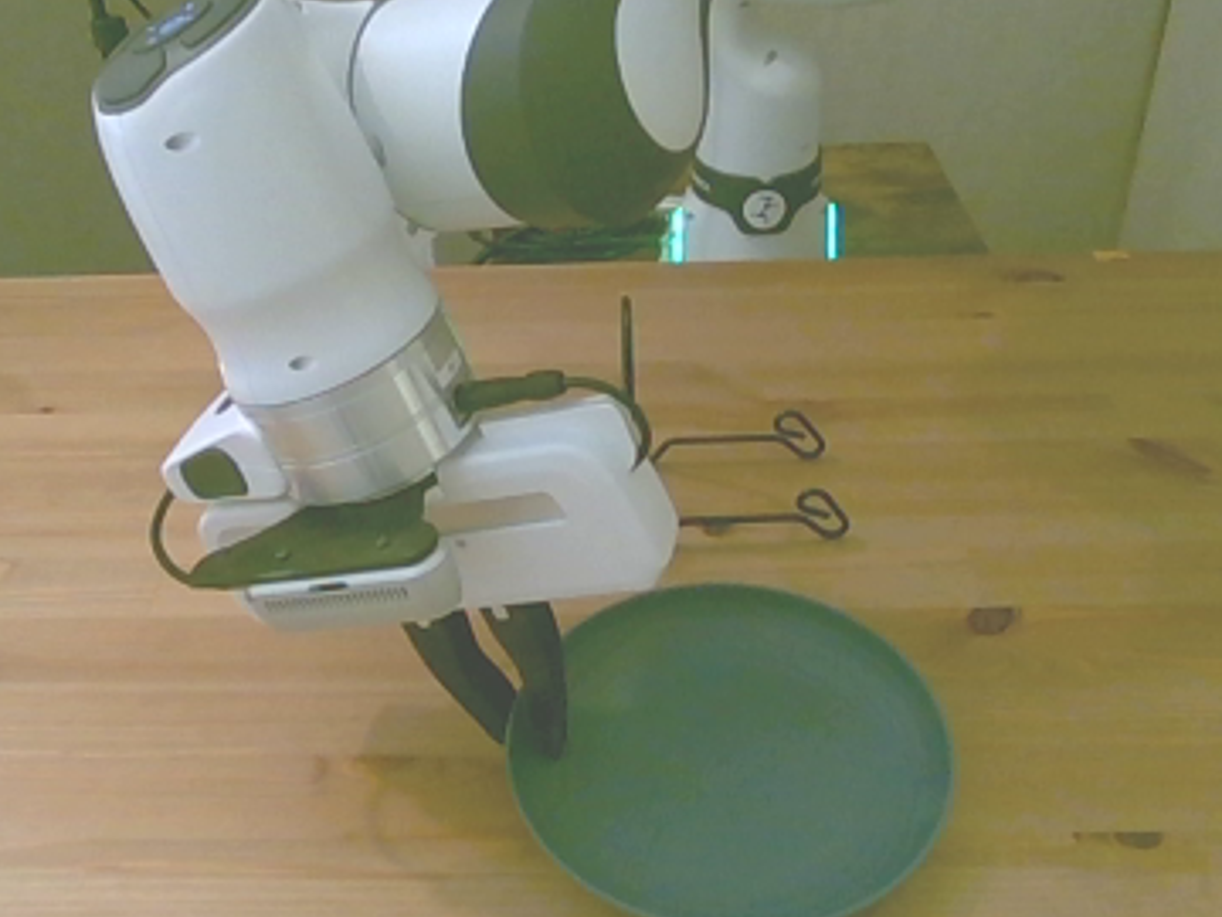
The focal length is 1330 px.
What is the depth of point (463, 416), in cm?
50.1
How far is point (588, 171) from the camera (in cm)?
45.5
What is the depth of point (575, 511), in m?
0.497
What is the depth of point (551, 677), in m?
0.579
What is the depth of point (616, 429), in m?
0.489
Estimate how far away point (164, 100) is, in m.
0.427
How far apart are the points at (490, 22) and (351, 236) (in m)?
0.088
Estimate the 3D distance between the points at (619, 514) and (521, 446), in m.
0.044
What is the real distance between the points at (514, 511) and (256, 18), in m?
0.202
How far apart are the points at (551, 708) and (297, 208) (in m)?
0.257
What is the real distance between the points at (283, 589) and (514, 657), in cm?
10.4
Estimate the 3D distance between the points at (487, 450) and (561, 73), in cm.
14.2
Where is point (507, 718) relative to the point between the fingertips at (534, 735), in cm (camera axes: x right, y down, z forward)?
-1.2, -0.7, 0.1
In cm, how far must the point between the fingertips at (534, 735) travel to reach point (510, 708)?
1.6
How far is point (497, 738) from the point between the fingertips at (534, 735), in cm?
1.9
